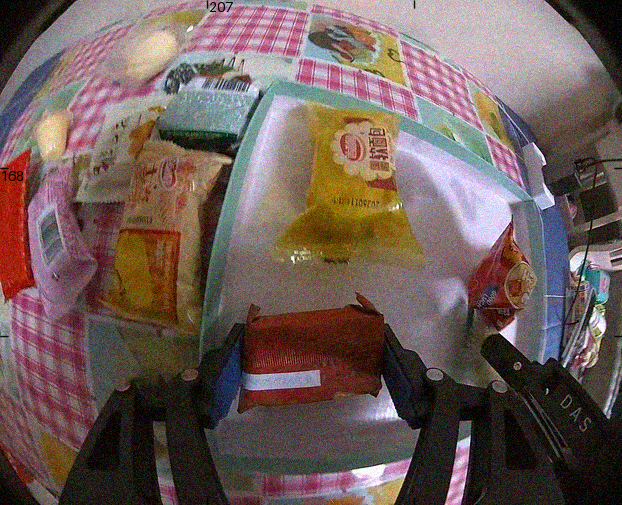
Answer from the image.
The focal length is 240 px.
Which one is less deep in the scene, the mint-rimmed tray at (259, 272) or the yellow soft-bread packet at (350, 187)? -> yellow soft-bread packet
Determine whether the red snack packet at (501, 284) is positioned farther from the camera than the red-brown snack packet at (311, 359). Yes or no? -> Yes.
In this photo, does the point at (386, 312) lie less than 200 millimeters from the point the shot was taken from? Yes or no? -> Yes.
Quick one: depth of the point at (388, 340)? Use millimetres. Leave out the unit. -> 98
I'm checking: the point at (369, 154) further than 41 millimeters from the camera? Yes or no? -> Yes.
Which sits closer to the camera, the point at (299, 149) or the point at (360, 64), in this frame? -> point at (299, 149)
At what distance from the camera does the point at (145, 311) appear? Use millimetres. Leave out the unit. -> 91
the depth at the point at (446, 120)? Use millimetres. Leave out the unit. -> 196
